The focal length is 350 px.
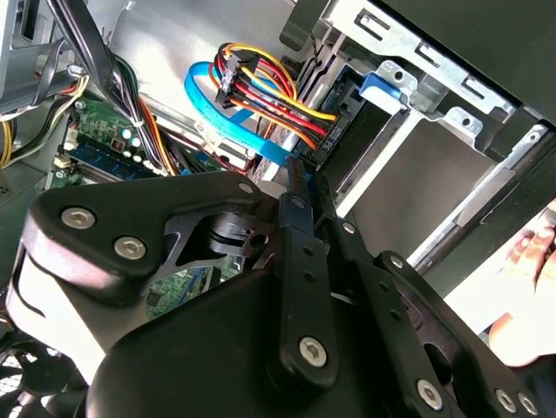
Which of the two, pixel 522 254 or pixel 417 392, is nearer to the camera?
pixel 417 392

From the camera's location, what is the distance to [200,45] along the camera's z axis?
10.78 inches

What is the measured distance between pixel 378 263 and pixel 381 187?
0.17m

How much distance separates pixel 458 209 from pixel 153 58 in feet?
0.83

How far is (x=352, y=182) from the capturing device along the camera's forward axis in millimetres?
164

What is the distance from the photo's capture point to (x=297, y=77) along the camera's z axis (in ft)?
0.81

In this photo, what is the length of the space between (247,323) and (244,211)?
4.4 cm

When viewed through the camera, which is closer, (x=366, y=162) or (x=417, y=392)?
(x=417, y=392)

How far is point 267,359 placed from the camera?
6.7 centimetres

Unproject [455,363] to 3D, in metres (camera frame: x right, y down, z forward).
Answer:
(0.049, 0.043, 0.095)

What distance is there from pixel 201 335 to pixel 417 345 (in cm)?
5.0

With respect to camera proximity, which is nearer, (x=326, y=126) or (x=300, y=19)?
(x=300, y=19)

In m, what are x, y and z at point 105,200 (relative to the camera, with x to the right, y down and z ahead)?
(-0.041, -0.002, 0.081)

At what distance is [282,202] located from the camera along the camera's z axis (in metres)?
0.12

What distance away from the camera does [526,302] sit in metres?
0.36

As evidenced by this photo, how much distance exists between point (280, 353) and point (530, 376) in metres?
0.63

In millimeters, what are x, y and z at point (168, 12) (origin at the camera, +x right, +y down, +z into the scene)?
(-84, -151, 262)

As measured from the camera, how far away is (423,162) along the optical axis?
0.23m

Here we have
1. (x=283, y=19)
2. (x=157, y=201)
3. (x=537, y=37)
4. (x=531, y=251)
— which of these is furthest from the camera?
(x=531, y=251)

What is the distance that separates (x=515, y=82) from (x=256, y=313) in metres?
0.12

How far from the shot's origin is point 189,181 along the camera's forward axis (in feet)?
0.34

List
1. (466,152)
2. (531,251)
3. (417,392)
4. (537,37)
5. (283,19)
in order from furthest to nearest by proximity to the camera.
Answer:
(531,251)
(283,19)
(466,152)
(537,37)
(417,392)

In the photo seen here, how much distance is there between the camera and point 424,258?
165 millimetres
